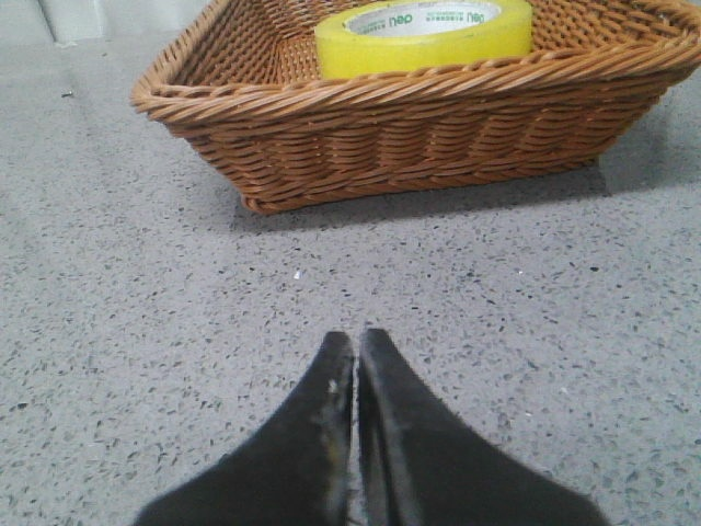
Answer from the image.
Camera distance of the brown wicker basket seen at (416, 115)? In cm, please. approximately 20.9 cm
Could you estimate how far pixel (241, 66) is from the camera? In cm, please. approximately 35.2 cm
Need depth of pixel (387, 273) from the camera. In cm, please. approximately 21.5 cm
